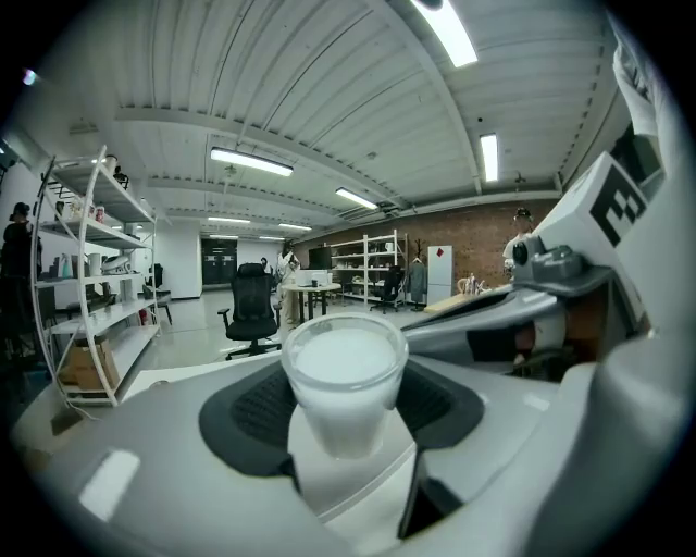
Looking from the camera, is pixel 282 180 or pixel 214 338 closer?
pixel 214 338

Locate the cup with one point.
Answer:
(344, 381)

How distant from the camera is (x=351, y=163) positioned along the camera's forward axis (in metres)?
1.85

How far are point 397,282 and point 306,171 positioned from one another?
215.9 cm

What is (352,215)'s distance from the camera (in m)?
3.55

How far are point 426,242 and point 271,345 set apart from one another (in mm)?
2958

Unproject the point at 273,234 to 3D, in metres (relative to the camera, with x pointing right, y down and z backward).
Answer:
(-2.040, -1.199, -4.224)

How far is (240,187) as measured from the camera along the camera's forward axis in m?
2.22

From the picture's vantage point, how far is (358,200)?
7.809 feet

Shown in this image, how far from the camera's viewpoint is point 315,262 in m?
3.58

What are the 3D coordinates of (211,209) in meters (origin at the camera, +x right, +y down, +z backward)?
(-2.991, -1.509, -2.848)

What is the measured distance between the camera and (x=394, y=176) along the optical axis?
211.7 cm

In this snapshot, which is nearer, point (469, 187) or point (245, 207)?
point (469, 187)

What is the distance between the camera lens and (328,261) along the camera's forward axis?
11.038ft

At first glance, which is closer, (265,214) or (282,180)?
(282,180)

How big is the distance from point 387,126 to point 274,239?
3.96 m

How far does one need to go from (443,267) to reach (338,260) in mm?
2512

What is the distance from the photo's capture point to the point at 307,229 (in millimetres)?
4204
